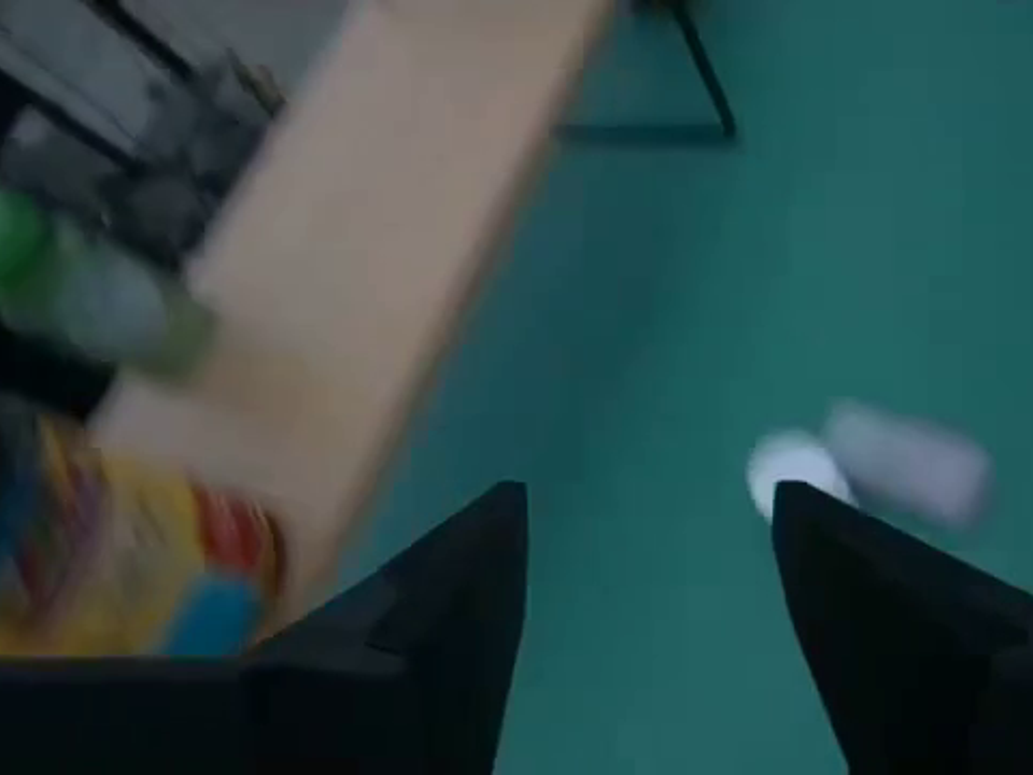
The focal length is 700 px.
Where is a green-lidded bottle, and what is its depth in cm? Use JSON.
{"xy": [16, 261], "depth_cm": 27.0}
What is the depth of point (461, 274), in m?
0.277
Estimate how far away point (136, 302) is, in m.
0.309
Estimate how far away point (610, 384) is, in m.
0.405
